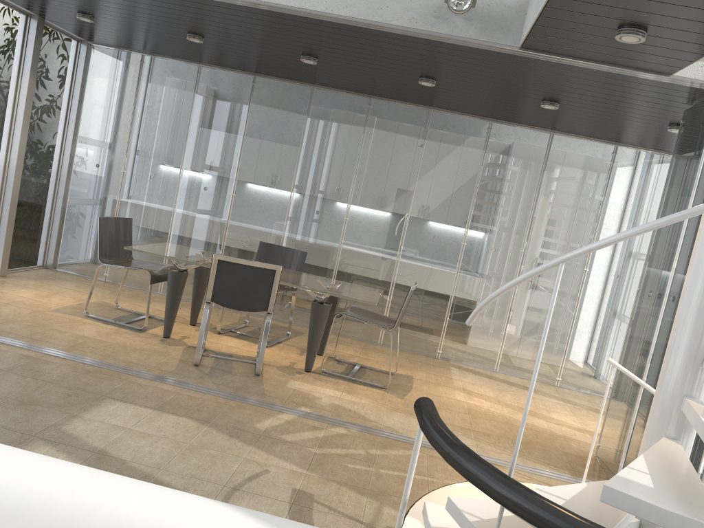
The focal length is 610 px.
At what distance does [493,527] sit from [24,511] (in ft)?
5.55

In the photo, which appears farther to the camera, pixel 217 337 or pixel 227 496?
pixel 217 337

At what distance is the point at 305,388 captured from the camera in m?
4.87

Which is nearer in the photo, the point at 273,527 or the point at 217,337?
the point at 273,527

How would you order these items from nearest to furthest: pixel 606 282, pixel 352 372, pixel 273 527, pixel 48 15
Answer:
pixel 273 527 < pixel 352 372 < pixel 48 15 < pixel 606 282

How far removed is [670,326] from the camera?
160 inches

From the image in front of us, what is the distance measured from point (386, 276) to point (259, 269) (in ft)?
7.83

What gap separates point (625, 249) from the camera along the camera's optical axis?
6540mm

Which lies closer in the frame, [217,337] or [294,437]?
[294,437]

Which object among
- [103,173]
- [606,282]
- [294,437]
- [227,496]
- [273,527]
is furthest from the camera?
[103,173]

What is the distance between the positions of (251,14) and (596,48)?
2369 mm

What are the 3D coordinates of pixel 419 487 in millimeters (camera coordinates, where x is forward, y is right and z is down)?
(3519, 387, 1291)

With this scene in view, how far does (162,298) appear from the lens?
7.01 m

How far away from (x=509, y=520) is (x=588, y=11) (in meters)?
2.43

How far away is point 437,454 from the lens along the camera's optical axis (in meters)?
4.07

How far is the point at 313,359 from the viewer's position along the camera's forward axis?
5295mm

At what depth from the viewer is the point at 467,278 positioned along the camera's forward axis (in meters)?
6.74

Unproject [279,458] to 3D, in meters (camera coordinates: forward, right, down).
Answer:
(3.51, -0.42, 1.12)

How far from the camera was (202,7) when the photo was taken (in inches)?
177

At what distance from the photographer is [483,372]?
261 inches

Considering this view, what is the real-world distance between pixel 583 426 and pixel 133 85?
5957mm

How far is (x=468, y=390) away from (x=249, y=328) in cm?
234

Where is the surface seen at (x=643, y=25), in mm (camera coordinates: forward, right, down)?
(3079, 1474, -1203)
